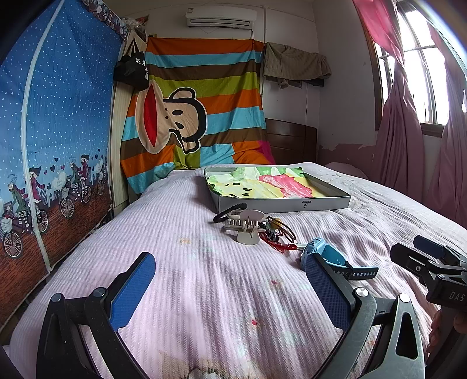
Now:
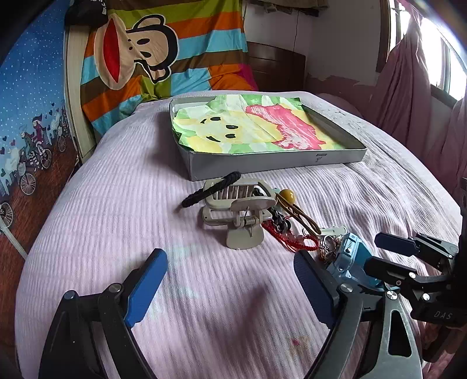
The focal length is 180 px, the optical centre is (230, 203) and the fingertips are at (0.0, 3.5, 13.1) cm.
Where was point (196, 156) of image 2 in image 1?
[223, 198]
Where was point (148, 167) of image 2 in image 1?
[192, 203]
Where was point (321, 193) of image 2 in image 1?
[305, 224]
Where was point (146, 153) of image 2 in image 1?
[190, 196]
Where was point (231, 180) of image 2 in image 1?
[241, 207]
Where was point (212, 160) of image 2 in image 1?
[232, 201]
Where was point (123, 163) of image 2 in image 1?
[177, 198]
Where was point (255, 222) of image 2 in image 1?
[253, 227]
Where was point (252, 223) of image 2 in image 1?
[252, 227]
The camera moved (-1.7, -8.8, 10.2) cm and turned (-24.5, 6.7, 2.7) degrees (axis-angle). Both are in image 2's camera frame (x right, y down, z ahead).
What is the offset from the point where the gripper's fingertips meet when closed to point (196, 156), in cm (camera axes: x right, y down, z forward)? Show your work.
Same point in image 1: (223, 198)
Lens distortion: small
Corrected for the turn = (223, 198) rotated by (24.5, -6.7, -2.7) degrees = (197, 115)
Shift in y = 115 - 156 = -41 px
Pixels from centre = 115 - 203 = -88 px
Depth = (focal length * move down - pixels from centre * move ahead) / shift = (180 * (-8.8) - (-88) * 10.2) / (-41) = (-1584 - (-897.6)) / (-41) = -686.4 / (-41) = 16.7 cm
Right of the camera: about -3.3 cm
Down from the camera: about -4.4 cm
Offset = (right, down, depth) - fingertips = (-3.3, -4.4, 16.7) - (0.0, 3.5, 13.1) = (-3.3, -7.9, 3.6) cm
Between the fingers? no
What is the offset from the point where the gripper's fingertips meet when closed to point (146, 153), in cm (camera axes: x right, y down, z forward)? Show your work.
Same point in image 1: (190, 196)
Lens distortion: too large to triangulate
Depth by eye: about 20.0 cm
Right of the camera: about -10.5 cm
Down from the camera: about -6.2 cm
Offset = (right, down, depth) - fingertips = (-10.5, -6.2, 20.0) - (0.0, 3.5, 13.1) = (-10.5, -9.7, 6.9) cm
Between the fingers? no
